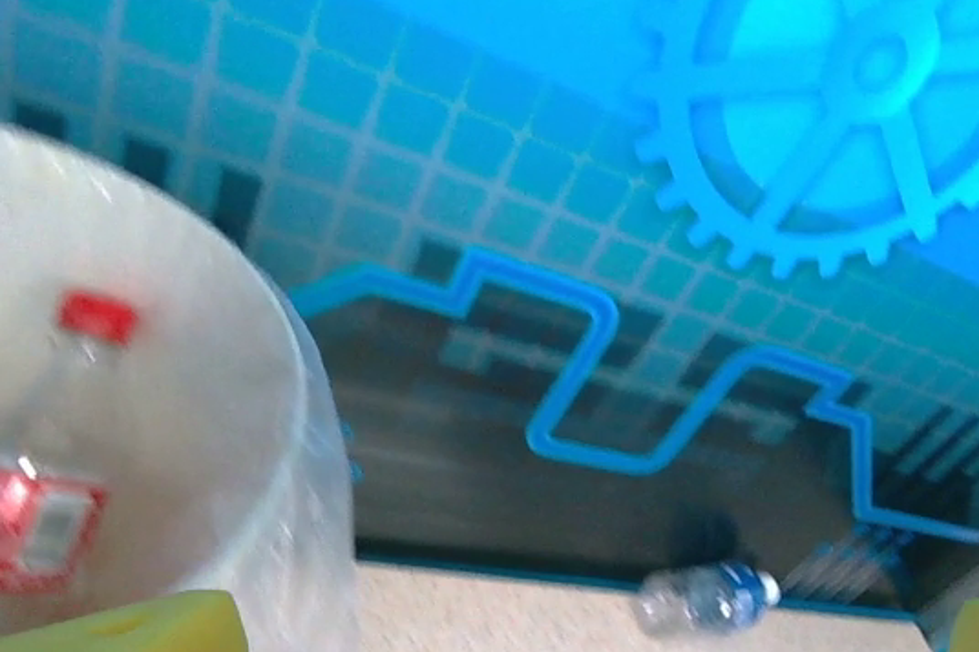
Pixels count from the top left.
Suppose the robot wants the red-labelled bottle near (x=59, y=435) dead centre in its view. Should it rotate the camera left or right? Left
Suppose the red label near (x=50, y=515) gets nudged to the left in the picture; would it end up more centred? No
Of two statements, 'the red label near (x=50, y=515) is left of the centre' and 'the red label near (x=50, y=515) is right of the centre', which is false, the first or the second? The second
